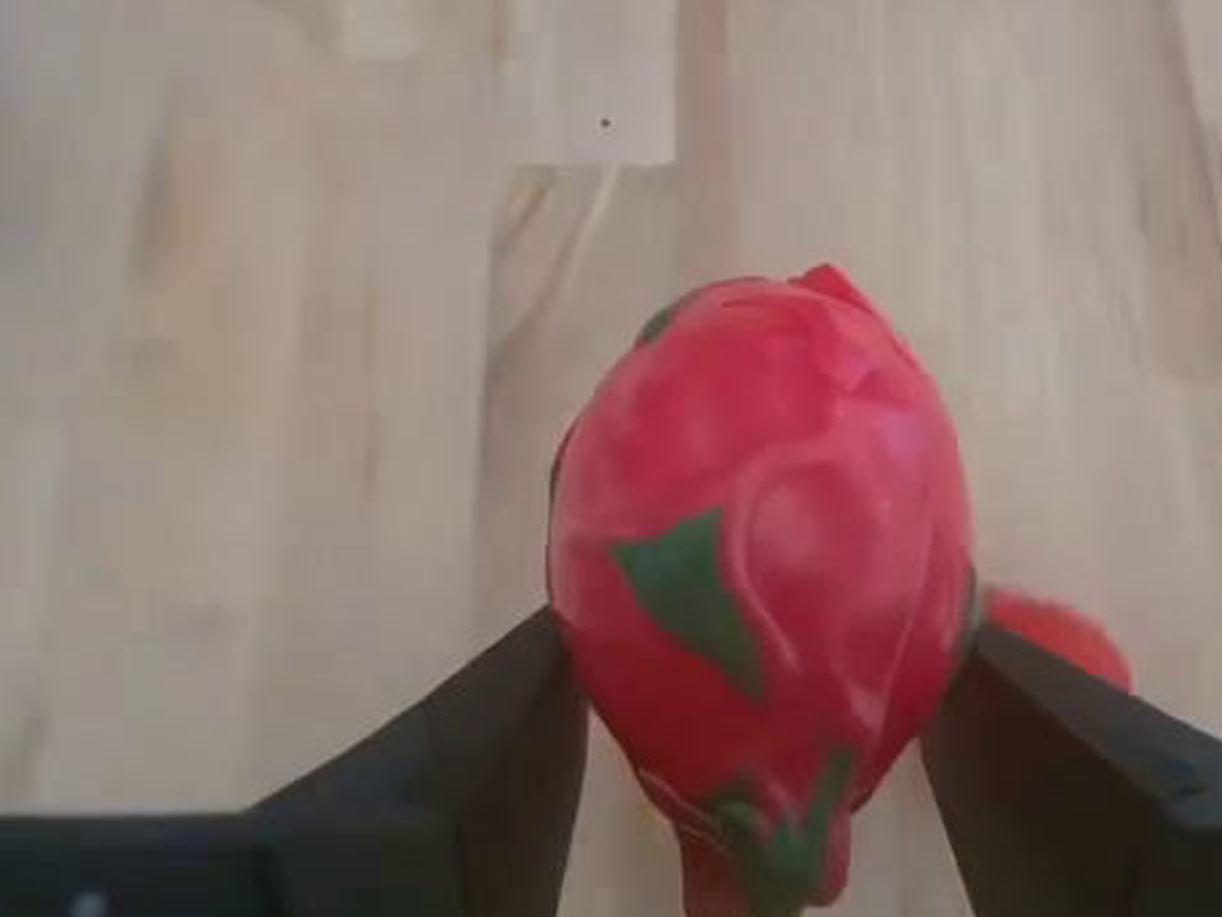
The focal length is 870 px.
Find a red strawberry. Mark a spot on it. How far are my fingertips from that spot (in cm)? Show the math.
Where the fingertips would meet: at (756, 622), depth ≈ 10.9 cm
Red strawberry: at (766, 581), depth ≈ 7.9 cm
Ahead = object depth − fingertip depth = 7.9 − 10.9 = -3.0 cm
Right of the fingertips ≈ -0.2 cm
Down from the fingertips ≈ -0.9 cm
Total distance = √(ahead² + right² + down²) = √((-3.0)² + (-0.2)² + (-0.9)²) = 3.1 cm
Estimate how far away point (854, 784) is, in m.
0.084
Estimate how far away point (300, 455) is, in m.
0.206
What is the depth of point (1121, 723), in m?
0.072
